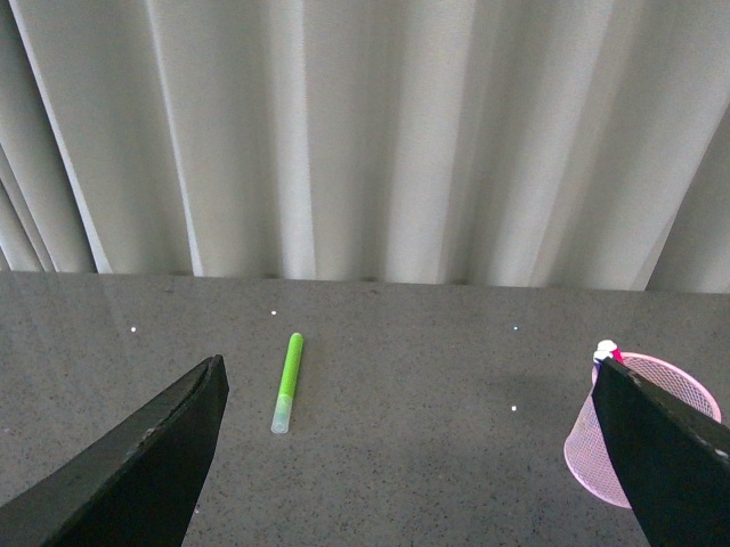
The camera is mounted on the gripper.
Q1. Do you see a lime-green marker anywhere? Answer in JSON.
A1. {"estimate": true}

